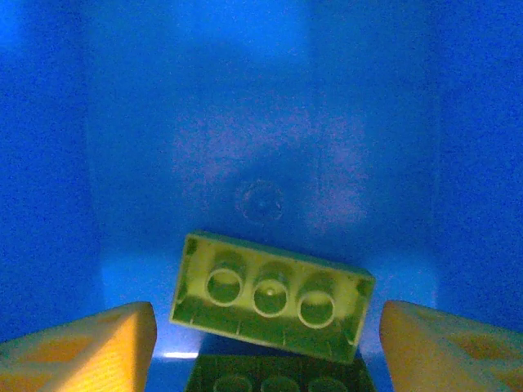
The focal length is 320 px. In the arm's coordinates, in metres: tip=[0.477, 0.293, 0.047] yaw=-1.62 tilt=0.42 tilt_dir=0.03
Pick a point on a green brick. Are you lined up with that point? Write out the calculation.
Green brick: pixel (270, 298)
Spot straight below the gripper: (268, 305)
Error right in the picture ≈ 0.000 m
Error up in the picture ≈ 0.001 m
Picture right, in the arm's axes = (cos(yaw), sin(yaw)) = (cos(-1.62), sin(-1.62)) = (-0.049, -0.999)
Picture up, in the arm's axes = (-sin(yaw), cos(yaw)) = (0.999, -0.049)
Move = error right × picture right + error up × picture up = 0.000 × (-0.049, -0.999) + 0.001 × (0.999, -0.049) = (0.001, 0.000) m
Goal = tip + move = (0.477, 0.293) + (0.001, 0.000) = (0.478, 0.293) m
Length of the move = √(0.001² + 0.000²) = 0.001 m
Lined up (within 0.02 m)? 0.001 < 0.02, so yes
